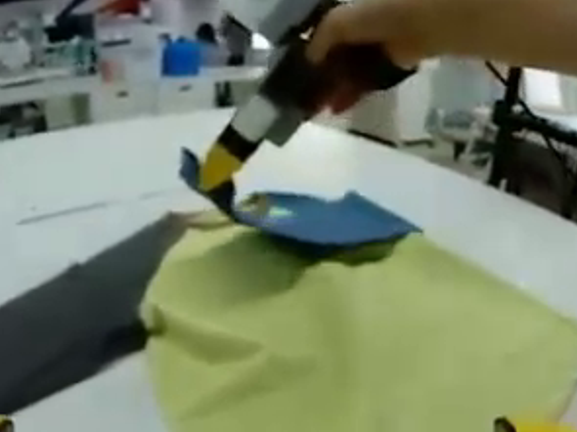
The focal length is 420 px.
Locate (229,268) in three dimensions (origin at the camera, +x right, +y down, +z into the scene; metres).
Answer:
(-0.054, 0.048, 0.376)

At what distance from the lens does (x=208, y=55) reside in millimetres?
3938

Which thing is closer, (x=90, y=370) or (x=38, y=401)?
(x=38, y=401)

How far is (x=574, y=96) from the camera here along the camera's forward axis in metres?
3.676

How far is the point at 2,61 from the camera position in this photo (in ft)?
14.894

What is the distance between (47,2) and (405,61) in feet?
22.096

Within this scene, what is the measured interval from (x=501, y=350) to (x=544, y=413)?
0.071 meters

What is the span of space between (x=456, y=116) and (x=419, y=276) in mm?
3316

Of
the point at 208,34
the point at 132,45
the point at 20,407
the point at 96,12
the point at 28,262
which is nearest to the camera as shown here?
the point at 20,407

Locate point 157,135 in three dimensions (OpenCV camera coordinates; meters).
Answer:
(-0.291, -0.184, 0.891)

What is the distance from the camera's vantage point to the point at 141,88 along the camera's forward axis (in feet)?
7.595

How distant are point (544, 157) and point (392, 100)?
7.570 ft

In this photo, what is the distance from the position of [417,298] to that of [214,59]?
4.142 metres

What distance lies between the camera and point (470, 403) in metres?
0.242

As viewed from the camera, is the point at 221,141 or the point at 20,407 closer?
the point at 20,407

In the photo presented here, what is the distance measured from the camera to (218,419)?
0.221m

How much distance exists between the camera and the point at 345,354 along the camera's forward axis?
0.928 feet

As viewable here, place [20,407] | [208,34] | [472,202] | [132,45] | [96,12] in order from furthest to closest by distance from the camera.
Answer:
[96,12], [208,34], [132,45], [472,202], [20,407]

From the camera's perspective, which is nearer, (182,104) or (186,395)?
(186,395)

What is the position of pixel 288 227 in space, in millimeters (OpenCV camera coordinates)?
(0, 13, 455)

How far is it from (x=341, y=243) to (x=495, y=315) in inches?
6.81

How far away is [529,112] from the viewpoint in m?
0.692

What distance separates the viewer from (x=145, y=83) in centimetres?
232.3
